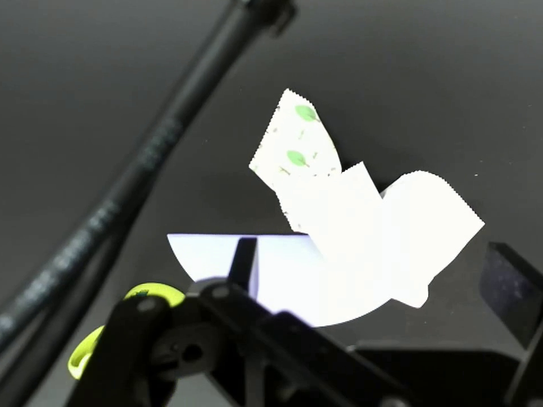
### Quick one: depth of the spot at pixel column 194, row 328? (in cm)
11.3 centimetres.

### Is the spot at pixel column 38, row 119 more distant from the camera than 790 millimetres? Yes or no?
No.

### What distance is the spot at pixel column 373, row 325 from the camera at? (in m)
0.452 metres.

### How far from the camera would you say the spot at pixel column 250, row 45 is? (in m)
0.331 metres.

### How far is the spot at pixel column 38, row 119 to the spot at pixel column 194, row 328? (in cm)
35.1 centimetres.

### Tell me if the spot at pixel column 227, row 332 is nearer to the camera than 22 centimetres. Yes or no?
Yes.

